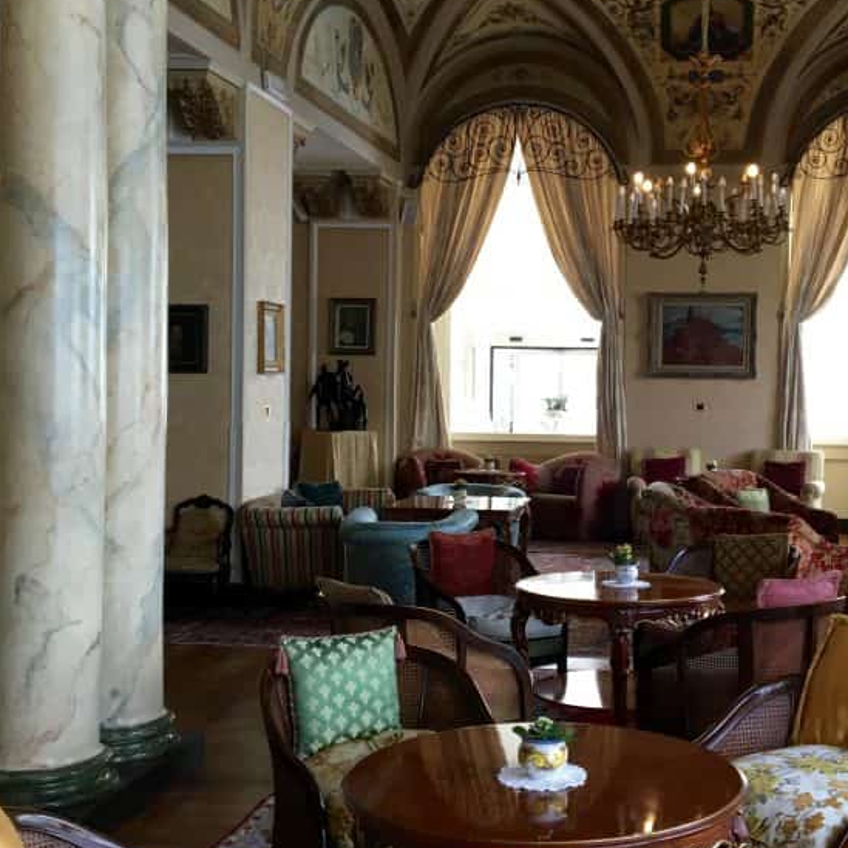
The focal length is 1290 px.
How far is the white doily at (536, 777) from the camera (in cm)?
301.6
